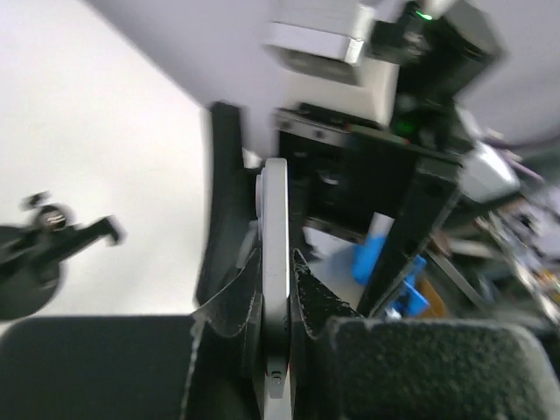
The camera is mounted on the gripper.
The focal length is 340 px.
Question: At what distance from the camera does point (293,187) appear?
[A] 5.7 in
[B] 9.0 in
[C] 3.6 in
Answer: B

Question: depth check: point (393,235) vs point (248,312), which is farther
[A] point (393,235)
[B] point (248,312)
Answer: A

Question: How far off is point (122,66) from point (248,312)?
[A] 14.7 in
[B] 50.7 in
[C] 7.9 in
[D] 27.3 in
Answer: D

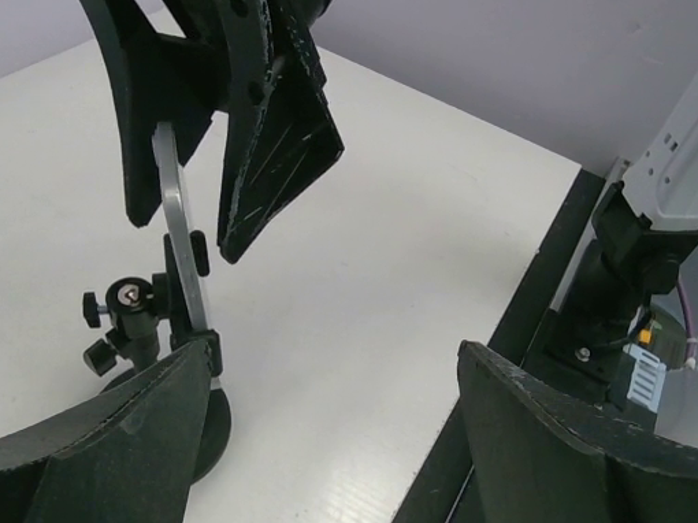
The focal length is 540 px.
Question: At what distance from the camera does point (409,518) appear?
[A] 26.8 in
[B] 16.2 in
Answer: B

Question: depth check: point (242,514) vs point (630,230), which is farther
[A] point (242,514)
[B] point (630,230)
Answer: B

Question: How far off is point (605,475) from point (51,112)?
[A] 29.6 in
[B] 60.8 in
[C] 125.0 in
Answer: A

